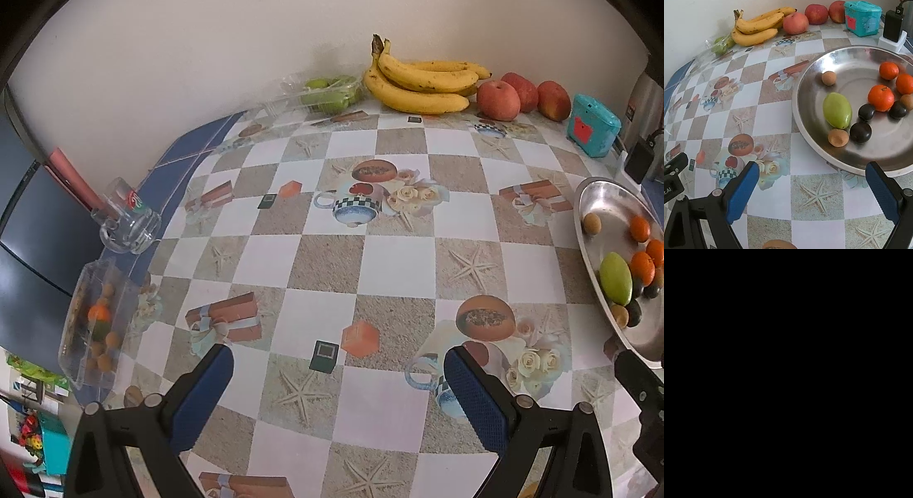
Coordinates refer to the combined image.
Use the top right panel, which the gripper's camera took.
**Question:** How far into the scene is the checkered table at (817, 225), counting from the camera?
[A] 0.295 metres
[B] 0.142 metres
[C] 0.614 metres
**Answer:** [B]

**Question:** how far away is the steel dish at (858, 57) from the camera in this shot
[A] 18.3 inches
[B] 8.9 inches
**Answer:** [B]

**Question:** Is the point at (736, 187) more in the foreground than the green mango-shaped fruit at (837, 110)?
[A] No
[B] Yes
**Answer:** [B]

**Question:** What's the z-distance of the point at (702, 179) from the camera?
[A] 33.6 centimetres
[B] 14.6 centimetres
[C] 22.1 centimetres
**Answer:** [C]

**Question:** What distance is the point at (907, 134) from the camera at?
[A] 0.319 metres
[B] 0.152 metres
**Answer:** [B]

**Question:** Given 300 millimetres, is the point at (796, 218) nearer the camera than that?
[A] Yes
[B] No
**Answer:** [A]

